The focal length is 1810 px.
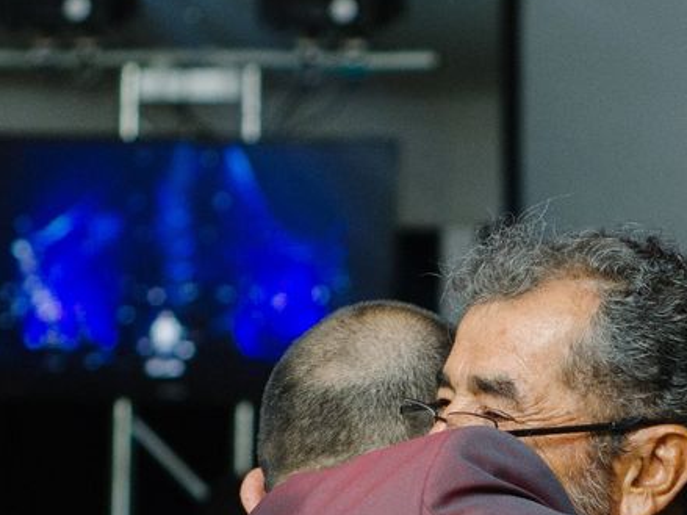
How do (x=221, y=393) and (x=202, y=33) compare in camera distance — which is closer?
(x=221, y=393)

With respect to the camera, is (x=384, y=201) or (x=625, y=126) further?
(x=384, y=201)

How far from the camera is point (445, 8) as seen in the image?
585cm

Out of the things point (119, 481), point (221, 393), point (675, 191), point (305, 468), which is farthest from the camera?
point (119, 481)

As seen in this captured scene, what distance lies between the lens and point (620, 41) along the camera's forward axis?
11.7 feet

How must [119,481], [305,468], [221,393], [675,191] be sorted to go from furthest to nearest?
[119,481], [221,393], [675,191], [305,468]

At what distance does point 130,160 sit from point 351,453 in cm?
312

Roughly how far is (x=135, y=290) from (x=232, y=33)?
1790 millimetres

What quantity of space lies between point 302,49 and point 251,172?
391 millimetres

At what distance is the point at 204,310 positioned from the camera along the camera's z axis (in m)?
4.31

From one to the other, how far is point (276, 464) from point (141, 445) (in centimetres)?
528

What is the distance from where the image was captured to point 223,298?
431 cm

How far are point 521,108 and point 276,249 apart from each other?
2.93 feet

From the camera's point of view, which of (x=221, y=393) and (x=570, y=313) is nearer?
(x=570, y=313)

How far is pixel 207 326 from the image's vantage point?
4301 mm

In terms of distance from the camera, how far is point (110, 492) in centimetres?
665

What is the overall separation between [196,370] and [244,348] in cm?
13

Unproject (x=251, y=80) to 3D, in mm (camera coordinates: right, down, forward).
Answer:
(-290, -555, 5681)

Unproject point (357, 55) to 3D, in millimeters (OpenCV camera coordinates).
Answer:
(36, -511, 4581)

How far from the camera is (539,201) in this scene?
141 inches

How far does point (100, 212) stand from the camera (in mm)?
4376

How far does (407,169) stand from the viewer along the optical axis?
6.98 meters

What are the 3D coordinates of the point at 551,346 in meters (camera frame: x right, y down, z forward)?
(0.16, 0.07, 1.34)
